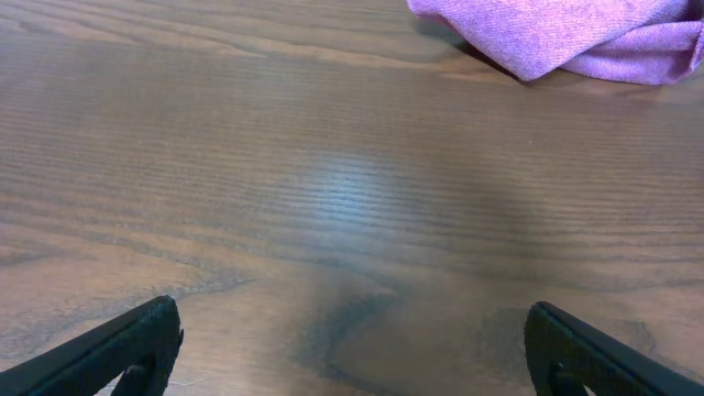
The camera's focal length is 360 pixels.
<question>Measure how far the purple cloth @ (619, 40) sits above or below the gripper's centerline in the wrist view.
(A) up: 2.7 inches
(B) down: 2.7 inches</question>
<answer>A</answer>
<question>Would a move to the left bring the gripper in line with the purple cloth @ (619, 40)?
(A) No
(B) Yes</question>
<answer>A</answer>
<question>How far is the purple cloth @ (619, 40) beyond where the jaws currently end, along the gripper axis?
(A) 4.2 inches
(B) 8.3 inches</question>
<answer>B</answer>
